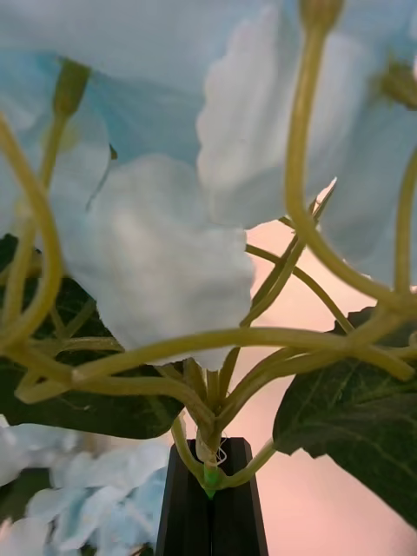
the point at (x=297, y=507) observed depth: 24.1 cm
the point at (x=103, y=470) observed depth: 25.6 cm
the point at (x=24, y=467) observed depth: 27.1 cm
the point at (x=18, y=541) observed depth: 23.5 cm
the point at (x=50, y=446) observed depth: 28.5 cm
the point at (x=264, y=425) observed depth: 25.0 cm
